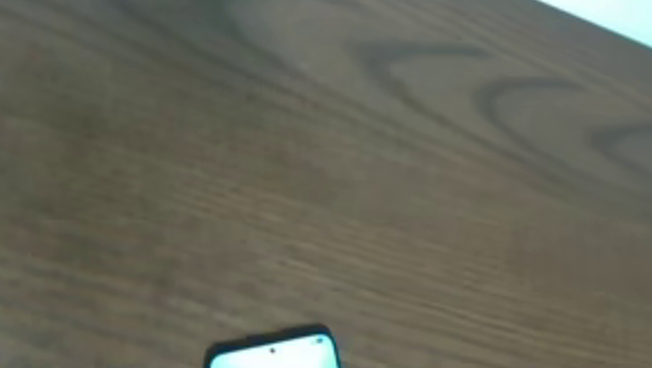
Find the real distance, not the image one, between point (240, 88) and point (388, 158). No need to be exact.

Roughly 10 cm.

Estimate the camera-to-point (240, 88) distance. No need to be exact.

Roughly 45 cm.

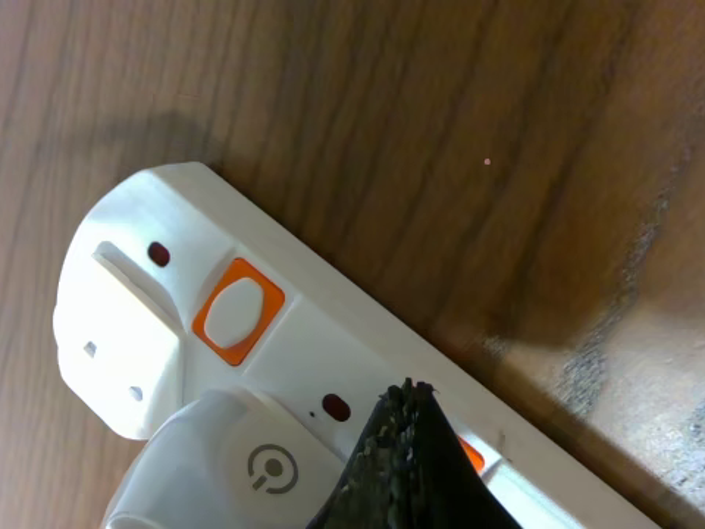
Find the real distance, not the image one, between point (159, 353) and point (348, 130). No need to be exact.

Roughly 7 cm.

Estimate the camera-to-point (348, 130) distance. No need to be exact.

Roughly 11 cm.

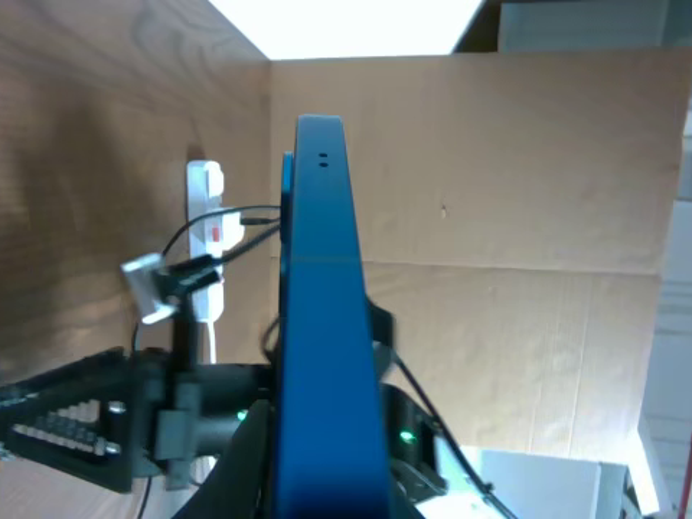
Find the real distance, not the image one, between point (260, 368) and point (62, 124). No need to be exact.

Roughly 23 cm.

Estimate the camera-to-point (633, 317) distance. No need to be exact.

Roughly 94 cm.

